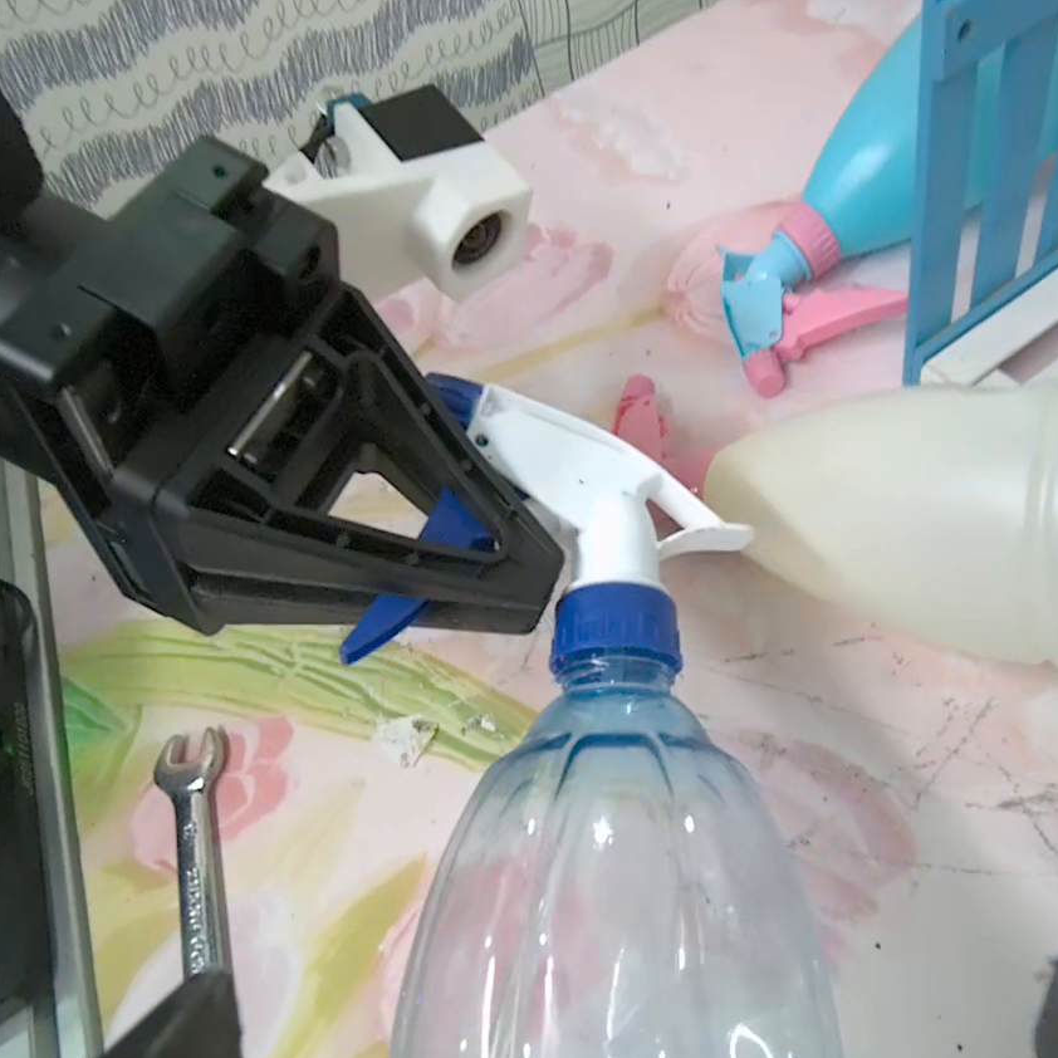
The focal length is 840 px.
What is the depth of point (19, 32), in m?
0.452
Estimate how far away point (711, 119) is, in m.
0.505
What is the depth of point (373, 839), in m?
0.296
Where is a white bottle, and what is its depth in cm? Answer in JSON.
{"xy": [945, 507], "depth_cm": 23.8}
